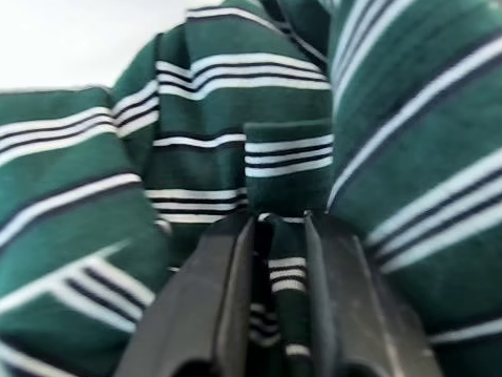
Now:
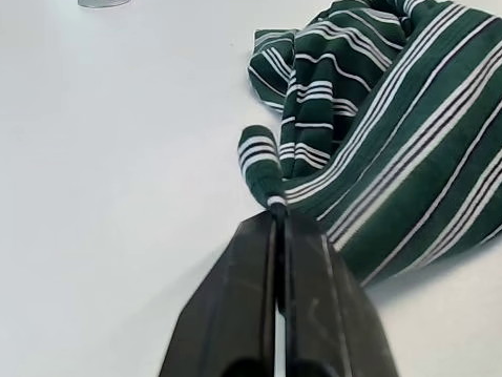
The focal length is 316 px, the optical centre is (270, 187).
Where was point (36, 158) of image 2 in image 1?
out of view
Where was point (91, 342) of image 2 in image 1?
out of view
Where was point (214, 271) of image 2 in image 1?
on the gripper
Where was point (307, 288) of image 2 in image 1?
on the gripper
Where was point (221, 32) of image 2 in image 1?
out of view
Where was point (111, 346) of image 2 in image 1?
out of view
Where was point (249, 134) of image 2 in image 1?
moved
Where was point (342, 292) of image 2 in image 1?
on the gripper
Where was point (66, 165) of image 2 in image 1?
out of view
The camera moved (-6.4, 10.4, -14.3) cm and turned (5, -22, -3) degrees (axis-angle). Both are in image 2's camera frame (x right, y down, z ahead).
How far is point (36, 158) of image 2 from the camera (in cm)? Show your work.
Match in image 1: out of view, so can't triangulate
Estimated depth ≈ 19.0 cm
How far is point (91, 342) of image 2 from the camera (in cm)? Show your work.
Match in image 1: out of view, so can't triangulate
Estimated depth ≈ 12.1 cm
